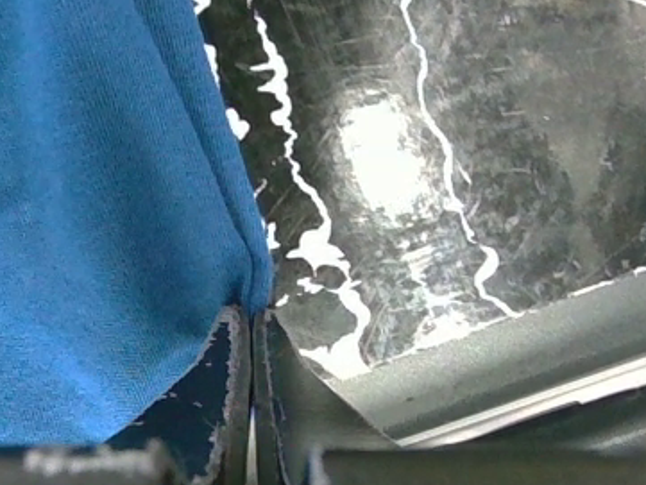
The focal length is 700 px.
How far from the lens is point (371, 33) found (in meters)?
0.125

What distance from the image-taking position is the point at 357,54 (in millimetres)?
127

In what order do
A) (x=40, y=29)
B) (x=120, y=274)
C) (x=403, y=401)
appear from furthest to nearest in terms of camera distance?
1. (x=403, y=401)
2. (x=120, y=274)
3. (x=40, y=29)

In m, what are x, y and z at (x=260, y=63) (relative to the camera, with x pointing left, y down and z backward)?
(0.011, -0.032, -0.126)

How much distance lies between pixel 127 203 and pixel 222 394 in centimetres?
4.8

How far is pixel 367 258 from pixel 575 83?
5.2 centimetres

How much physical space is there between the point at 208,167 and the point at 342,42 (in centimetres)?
3.3

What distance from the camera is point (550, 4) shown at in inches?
4.98

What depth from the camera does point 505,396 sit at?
0.191 m

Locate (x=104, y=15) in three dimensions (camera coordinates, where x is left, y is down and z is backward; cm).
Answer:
(3.6, -3.8, -11.3)

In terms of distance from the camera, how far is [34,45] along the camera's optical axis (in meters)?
0.114

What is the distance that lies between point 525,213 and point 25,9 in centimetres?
10.2

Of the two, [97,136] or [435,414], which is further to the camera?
[435,414]

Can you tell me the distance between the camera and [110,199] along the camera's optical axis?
0.416ft

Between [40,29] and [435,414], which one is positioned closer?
[40,29]

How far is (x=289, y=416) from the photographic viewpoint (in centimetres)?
8.9

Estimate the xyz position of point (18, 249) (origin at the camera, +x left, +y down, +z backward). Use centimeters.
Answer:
(5.8, 0.1, -12.9)

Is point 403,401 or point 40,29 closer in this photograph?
point 40,29

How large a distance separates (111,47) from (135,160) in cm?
2.0

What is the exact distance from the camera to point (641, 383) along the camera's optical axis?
7.28 inches

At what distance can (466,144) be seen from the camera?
0.137 meters

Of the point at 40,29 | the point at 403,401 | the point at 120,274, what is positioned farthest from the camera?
the point at 403,401

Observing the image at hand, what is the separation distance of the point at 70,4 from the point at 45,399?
0.270 feet
